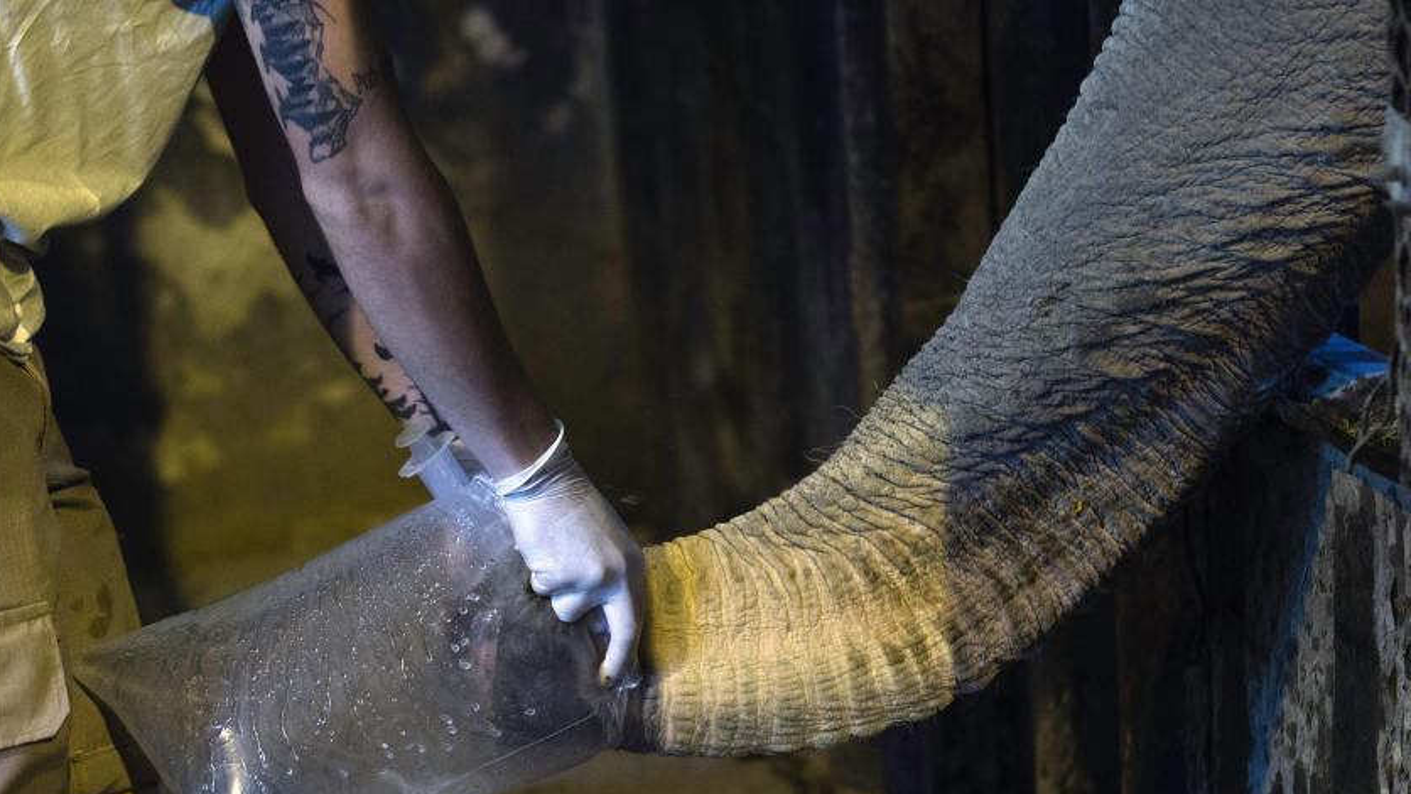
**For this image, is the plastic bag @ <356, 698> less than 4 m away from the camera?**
yes

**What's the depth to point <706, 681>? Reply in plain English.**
It's about 1.88 m away.

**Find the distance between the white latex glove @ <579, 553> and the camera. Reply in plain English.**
Looks like 1.84 m.

